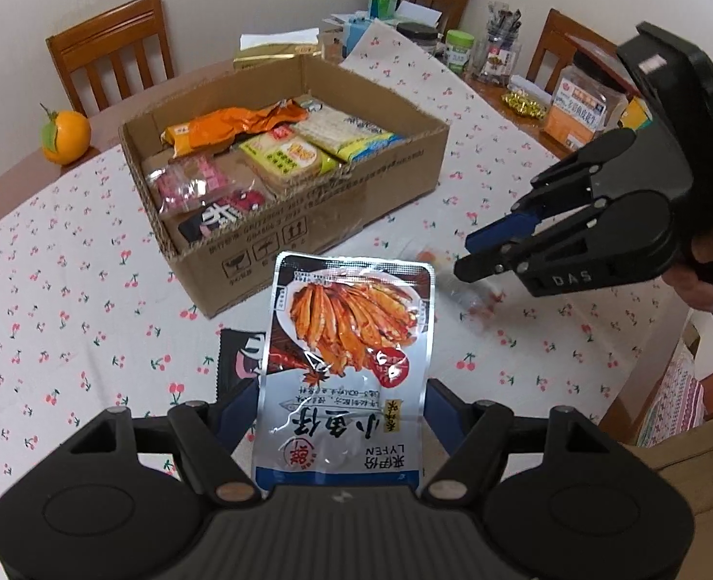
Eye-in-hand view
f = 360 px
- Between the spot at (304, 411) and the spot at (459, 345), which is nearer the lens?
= spot at (304, 411)
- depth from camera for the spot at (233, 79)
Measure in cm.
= 36.1
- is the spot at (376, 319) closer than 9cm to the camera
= No.
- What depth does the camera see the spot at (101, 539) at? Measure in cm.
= 3.6
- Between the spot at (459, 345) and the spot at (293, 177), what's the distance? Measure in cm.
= 19.6
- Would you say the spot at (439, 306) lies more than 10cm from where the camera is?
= Yes.
